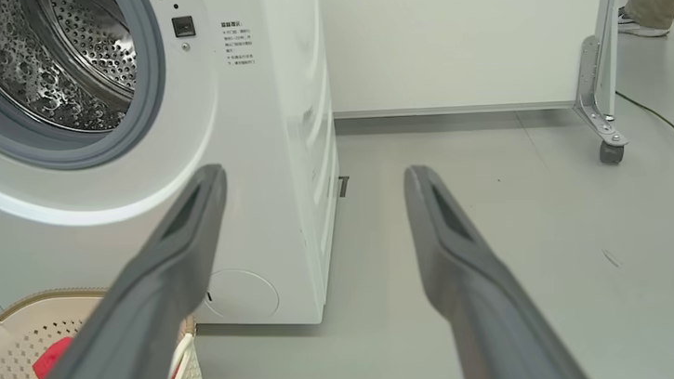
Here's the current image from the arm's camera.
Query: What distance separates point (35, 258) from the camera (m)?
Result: 0.603
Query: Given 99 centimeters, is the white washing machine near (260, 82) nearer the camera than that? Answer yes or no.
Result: Yes.
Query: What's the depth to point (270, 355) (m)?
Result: 0.644
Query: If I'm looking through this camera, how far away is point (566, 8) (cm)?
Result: 96.6
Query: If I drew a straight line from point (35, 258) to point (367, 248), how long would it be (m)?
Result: 0.521
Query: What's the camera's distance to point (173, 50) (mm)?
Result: 455
